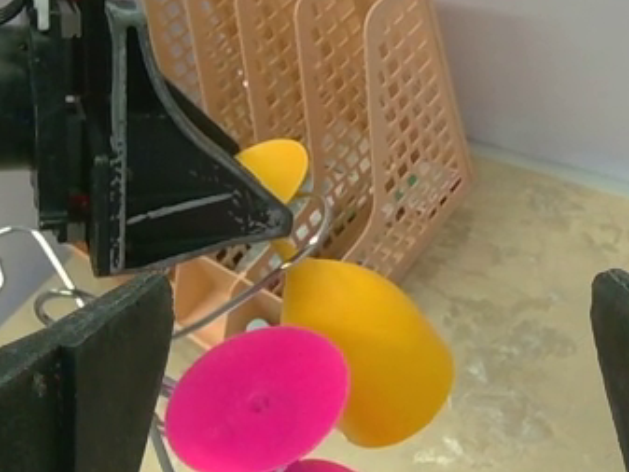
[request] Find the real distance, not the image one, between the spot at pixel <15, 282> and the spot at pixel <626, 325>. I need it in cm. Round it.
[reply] 91 cm
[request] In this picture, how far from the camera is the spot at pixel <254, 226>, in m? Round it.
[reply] 0.31 m
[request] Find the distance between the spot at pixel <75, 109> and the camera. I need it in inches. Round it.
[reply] 11 in
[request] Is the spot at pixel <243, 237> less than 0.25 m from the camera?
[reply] no
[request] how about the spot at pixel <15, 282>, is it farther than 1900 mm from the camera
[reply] no
